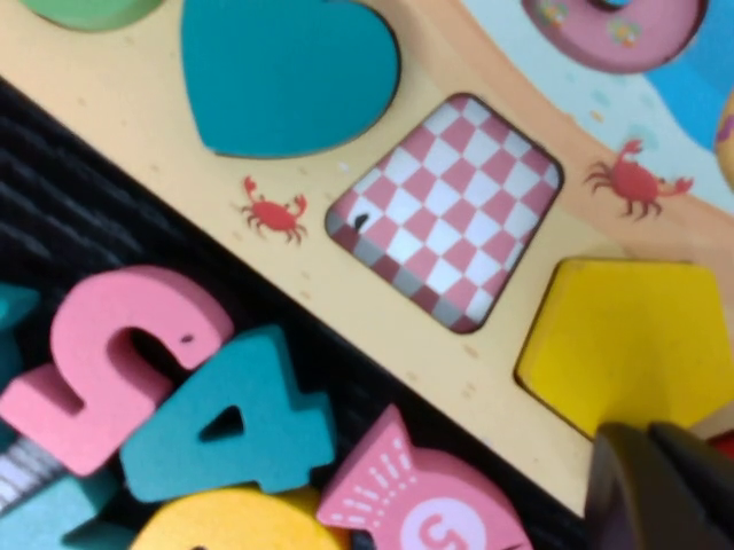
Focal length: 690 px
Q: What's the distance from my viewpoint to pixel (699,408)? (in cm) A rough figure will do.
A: around 12 cm
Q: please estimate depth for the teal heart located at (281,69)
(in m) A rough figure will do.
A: around 0.12 m
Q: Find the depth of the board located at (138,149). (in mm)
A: around 123 mm
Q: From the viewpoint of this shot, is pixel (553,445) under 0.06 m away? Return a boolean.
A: false
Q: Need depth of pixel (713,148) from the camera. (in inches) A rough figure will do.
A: around 5 in
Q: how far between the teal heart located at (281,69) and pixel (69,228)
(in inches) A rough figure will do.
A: around 2 in
